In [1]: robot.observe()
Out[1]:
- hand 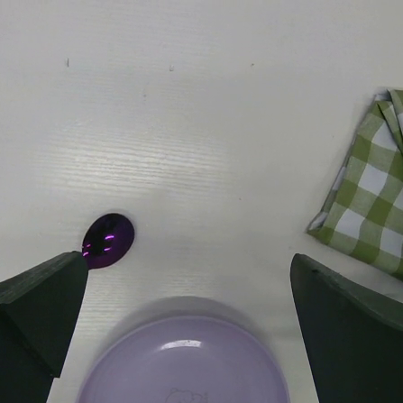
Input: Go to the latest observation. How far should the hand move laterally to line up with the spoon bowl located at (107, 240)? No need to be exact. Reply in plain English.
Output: 7 centimeters to the left to line up with the spoon bowl located at (107, 240).
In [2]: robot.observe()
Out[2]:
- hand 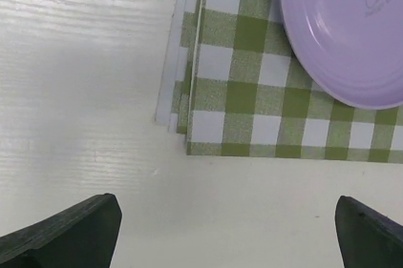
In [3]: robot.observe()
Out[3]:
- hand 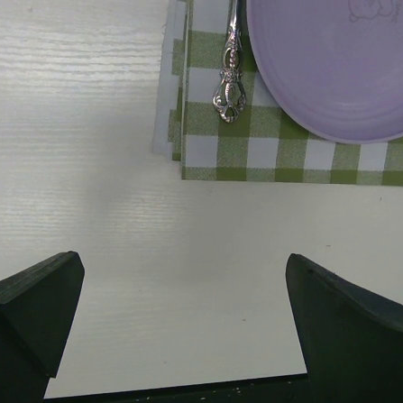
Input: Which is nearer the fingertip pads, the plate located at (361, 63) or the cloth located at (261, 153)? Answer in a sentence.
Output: The cloth — that one's closer.
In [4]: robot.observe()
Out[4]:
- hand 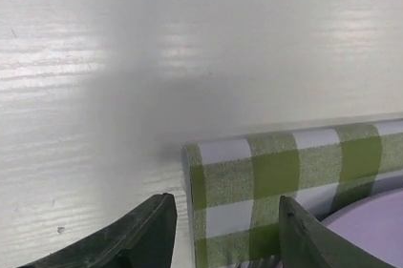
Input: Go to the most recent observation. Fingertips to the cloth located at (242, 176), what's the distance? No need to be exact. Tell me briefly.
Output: 4 centimeters from the fingertips.
